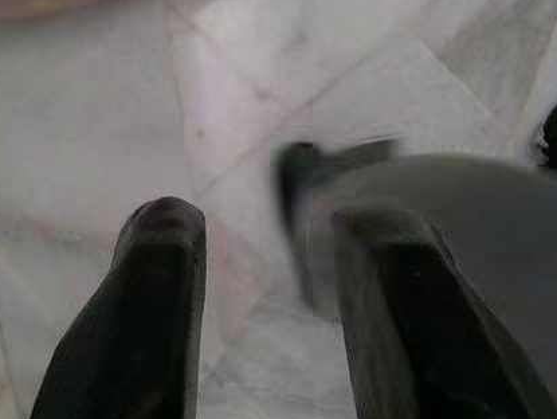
Q: What distance is the spot at pixel column 2, row 223 from the camera at, in centimetres?
A: 60.6 cm
Q: Checking: how far is the spot at pixel column 11, row 355 from my camera right now, in centimetres?
A: 63.4 cm
Q: Which is closer to the camera if you compare the spot at pixel column 432, row 35 and the spot at pixel column 191, row 231?
A: The spot at pixel column 191, row 231
